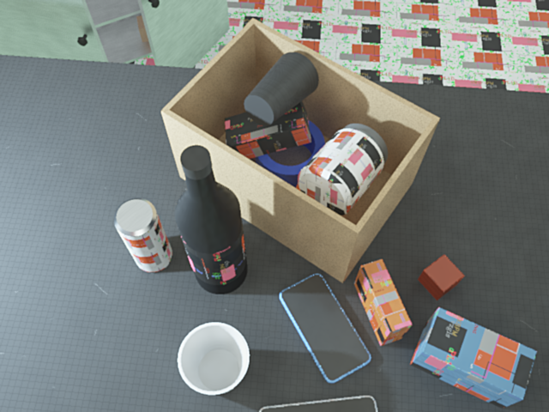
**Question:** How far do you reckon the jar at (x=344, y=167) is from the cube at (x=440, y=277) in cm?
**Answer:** 20.8

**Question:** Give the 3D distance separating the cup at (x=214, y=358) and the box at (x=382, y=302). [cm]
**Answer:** 23.4

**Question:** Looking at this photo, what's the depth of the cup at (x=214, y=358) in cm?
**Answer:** 76.5

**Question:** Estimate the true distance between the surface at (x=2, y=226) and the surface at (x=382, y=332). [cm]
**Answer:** 57.4

